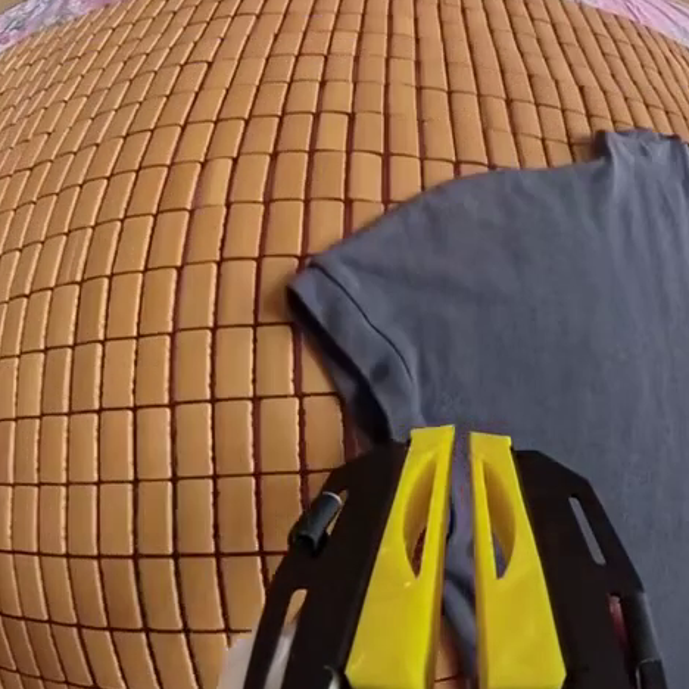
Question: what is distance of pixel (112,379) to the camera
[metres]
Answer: It's roughly 0.255 metres from the lens.

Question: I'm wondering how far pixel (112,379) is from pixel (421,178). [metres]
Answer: I get 0.249 metres.

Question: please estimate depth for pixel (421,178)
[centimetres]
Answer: 29.6 centimetres or so.

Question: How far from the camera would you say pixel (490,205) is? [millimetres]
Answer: Estimated at 280 millimetres.

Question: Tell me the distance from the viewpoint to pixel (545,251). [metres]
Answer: The camera is 0.269 metres from pixel (545,251).

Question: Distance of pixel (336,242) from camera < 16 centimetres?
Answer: No.

